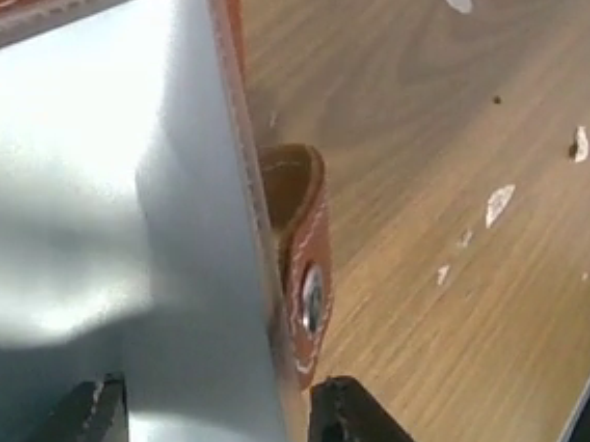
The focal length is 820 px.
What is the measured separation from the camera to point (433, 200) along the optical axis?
0.188 meters

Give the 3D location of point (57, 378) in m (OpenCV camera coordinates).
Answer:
(-0.028, 0.019, 0.097)

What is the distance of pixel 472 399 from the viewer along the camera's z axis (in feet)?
0.789

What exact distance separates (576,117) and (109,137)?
205 mm

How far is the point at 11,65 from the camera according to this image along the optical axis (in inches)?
3.09

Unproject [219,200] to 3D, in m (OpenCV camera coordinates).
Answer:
(-0.010, -0.003, 0.110)

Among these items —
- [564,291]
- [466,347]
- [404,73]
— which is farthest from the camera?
[564,291]

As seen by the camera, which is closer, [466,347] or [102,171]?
[102,171]

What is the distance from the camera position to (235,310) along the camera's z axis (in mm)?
120

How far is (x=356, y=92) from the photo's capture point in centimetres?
14.9

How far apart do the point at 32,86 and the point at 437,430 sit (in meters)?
0.169

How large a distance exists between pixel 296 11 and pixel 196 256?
0.145 feet

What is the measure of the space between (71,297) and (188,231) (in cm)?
1.9

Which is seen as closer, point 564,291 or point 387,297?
point 387,297

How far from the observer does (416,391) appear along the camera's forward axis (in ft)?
0.670

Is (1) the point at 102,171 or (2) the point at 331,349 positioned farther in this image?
(2) the point at 331,349

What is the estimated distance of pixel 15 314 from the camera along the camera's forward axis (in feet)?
0.292

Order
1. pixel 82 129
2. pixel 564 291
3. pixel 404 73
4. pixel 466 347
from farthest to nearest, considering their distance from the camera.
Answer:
pixel 564 291 > pixel 466 347 > pixel 404 73 > pixel 82 129

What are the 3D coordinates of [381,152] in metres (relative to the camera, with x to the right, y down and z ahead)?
(0.017, -0.014, 0.162)

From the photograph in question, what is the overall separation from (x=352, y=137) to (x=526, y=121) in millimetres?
92

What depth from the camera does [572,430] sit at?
13.80 inches

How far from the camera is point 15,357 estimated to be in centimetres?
9.1
